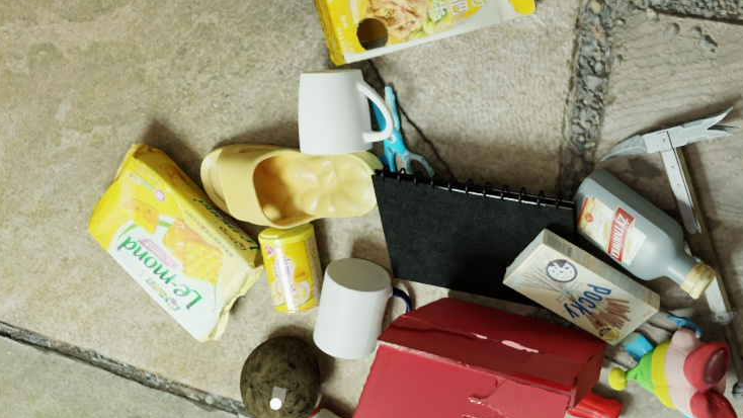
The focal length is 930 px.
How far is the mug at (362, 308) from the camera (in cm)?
113.3
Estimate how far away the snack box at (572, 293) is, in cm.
99.7
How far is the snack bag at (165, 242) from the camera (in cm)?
120.4
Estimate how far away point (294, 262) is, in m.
1.116
